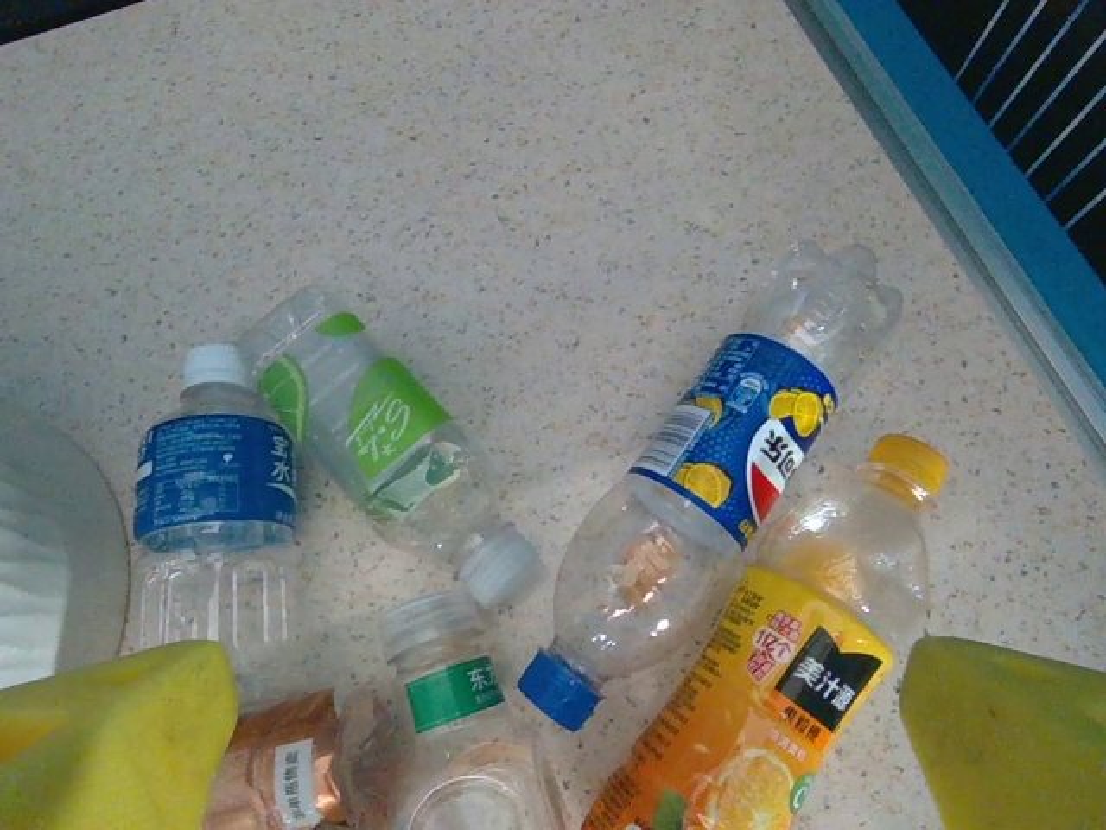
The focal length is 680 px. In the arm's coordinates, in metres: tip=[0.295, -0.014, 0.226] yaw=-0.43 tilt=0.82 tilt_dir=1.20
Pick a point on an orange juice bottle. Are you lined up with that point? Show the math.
Orange juice bottle: at (787, 701)
Spot straight below the gripper: (592, 676)
Gap right in the picture ≈ 0.066 m
Gap up in the picture ≈ -0.008 m
Picture right, in the arm's axes = (cos(yaw), sin(yaw)) = (cos(-0.43), sin(-0.43)) = (0.909, -0.417)
Picture up, in the arm's axes = (-sin(yaw), cos(yaw)) = (0.417, 0.909)
Move = gap right · picture right + gap up · picture up = 0.066 · (0.909, -0.417) + (-0.008) · (0.417, 0.909) = (0.057, -0.035) m
New position = tip + move = (0.295, -0.014) + (0.057, -0.035) = (0.352, -0.049) m
Distance to move = √(0.057² + (-0.035)²) = 0.067 m
Lined up (within 0.02 m)? 0.067 ≥ 0.02, so no
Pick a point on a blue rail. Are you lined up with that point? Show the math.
Blue rail: at (968, 156)
Spot straight below the gripper: (592, 676)
Gap right in the picture ≈ 0.224 m
Gap up in the picture ≈ 0.283 m
Picture right, in the arm's axes = (cos(yaw), sin(yaw)) = (cos(-0.43), sin(-0.43)) = (0.909, -0.417)
Picture up, in the arm's axes = (-sin(yaw), cos(yaw)) = (0.417, 0.909)
Move = gap right · picture right + gap up · picture up = 0.224 · (0.909, -0.417) + 0.283 · (0.417, 0.909) = (0.322, 0.164) m
New position = tip + move = (0.295, -0.014) + (0.322, 0.164) = (0.617, 0.150) m
Distance to move = √(0.322² + 0.164²) = 0.361 m
Lined up (within 0.02 m)? 0.361 ≥ 0.02, so no
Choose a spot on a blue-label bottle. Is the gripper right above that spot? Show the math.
Blue-label bottle: at (735, 450)
Spot straight below the gripper: (592, 676)
Gap right in the picture ≈ 0.057 m
Gap up in the picture ≈ 0.082 m
Picture right, in the arm's axes = (cos(yaw), sin(yaw)) = (cos(-0.43), sin(-0.43)) = (0.909, -0.417)
Picture up, in the arm's axes = (-sin(yaw), cos(yaw)) = (0.417, 0.909)
Move = gap right · picture right + gap up · picture up = 0.057 · (0.909, -0.417) + 0.082 · (0.417, 0.909) = (0.086, 0.051) m
New position = tip + move = (0.295, -0.014) + (0.086, 0.051) = (0.381, 0.037) m
Distance to move = √(0.086² + 0.051²) = 0.100 m
Lined up (within 0.02 m)? 0.100 ≥ 0.02, so no
